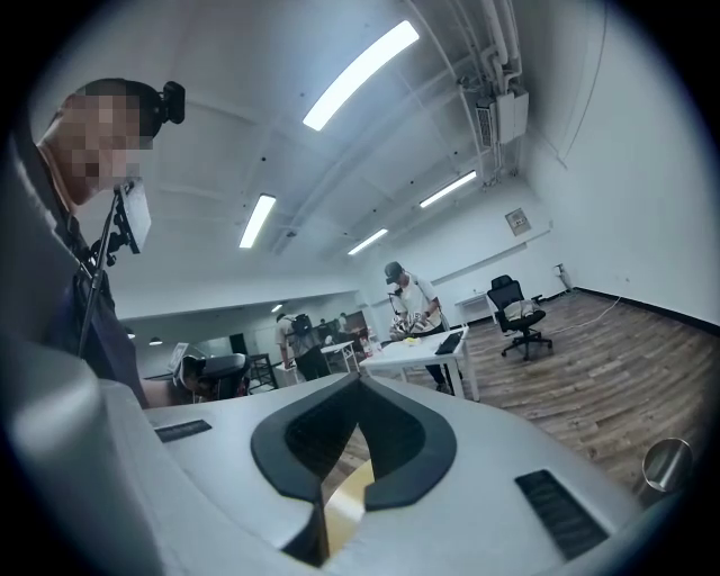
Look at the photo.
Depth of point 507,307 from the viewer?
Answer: It's about 213.4 centimeters away.
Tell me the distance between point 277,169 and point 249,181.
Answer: roughly 59.6 centimeters
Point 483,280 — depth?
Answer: The camera is 415.9 centimeters from point 483,280.
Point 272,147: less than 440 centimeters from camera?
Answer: Yes
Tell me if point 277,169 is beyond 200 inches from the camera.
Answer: No
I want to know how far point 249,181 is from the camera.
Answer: Close to 260.8 centimeters.
